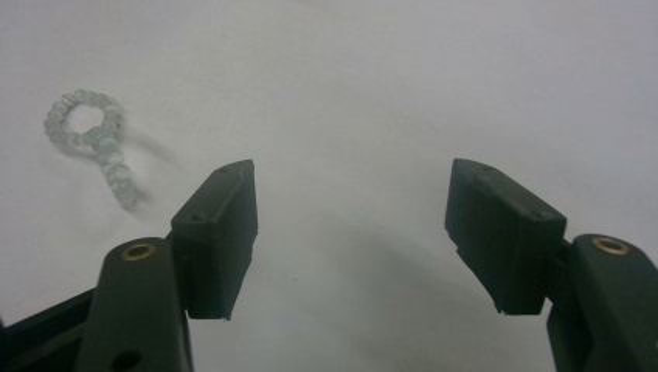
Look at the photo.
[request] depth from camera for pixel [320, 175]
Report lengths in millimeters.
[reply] 150 millimeters
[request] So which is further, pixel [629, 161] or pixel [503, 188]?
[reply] Pixel [629, 161]
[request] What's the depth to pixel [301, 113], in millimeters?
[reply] 164 millimeters
